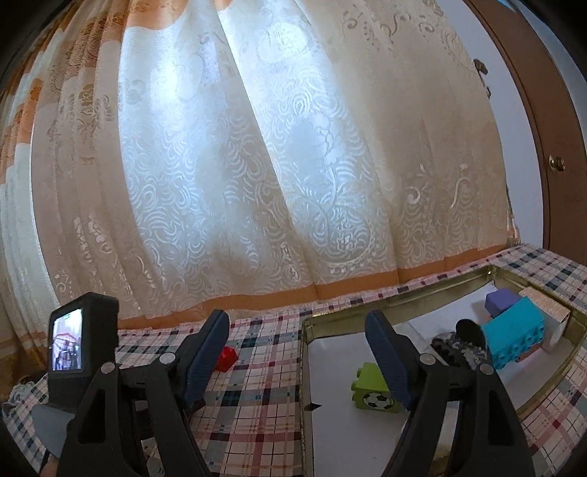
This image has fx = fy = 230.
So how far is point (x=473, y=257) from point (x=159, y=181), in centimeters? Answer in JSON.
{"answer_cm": 61.1}

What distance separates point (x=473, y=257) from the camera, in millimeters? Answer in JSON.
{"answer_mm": 351}

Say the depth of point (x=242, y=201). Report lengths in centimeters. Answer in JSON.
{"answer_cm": 32.5}

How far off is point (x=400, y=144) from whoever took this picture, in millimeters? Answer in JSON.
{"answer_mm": 305}

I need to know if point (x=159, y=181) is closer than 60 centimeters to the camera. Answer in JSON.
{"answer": true}

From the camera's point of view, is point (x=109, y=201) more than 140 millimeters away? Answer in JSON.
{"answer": true}

